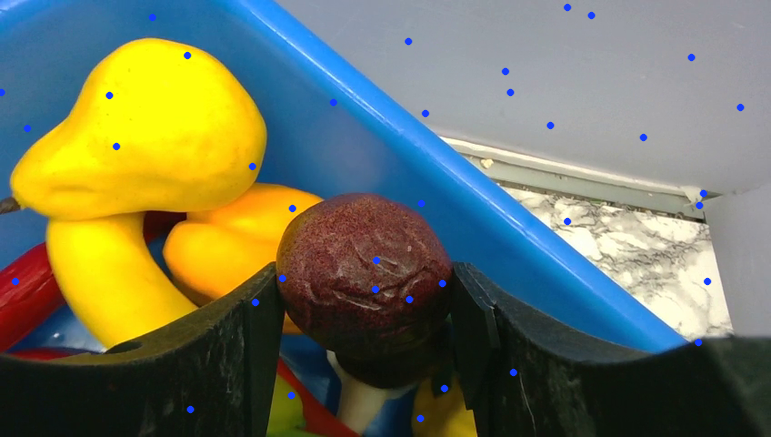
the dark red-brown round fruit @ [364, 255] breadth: 6 cm
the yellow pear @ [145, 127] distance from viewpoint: 13 cm
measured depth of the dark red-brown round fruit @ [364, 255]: 12 cm
